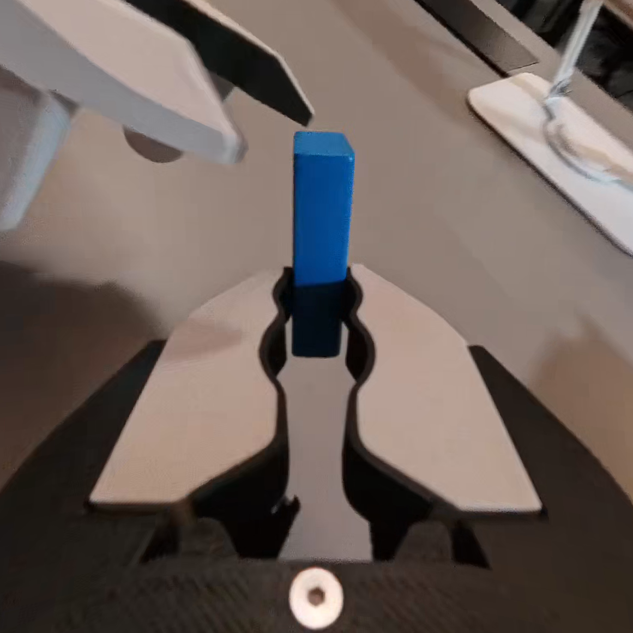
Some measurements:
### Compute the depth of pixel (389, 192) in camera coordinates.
The depth is 30.9 centimeters.

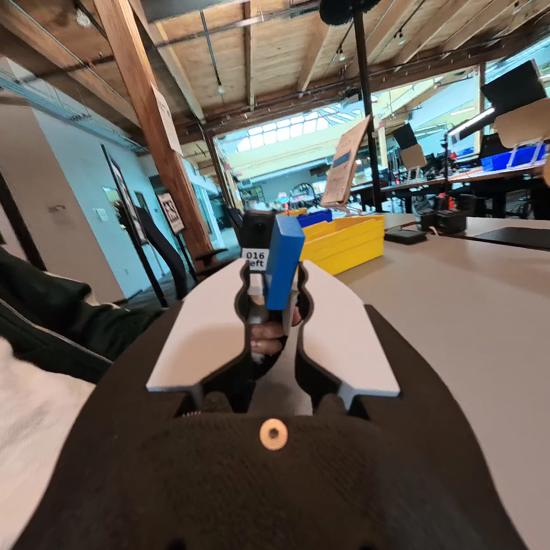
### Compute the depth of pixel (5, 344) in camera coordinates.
The depth is 23.5 centimeters.

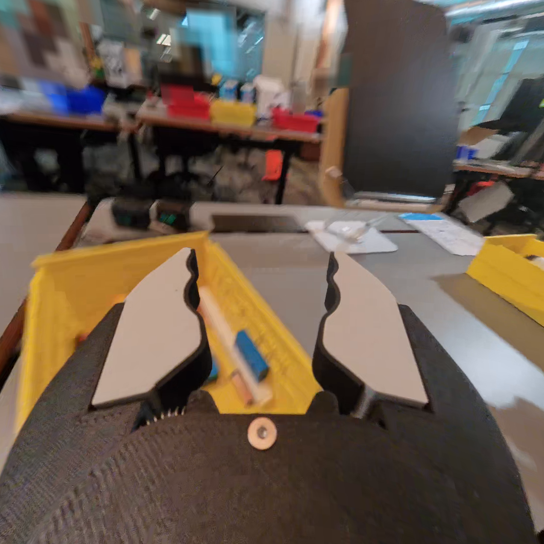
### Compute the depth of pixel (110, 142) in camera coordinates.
The depth is 145.1 centimeters.

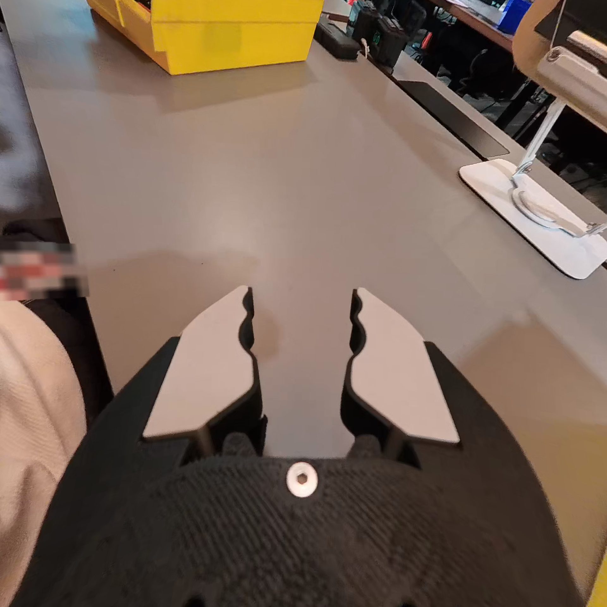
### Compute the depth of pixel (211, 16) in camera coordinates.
The depth is 30.5 centimeters.

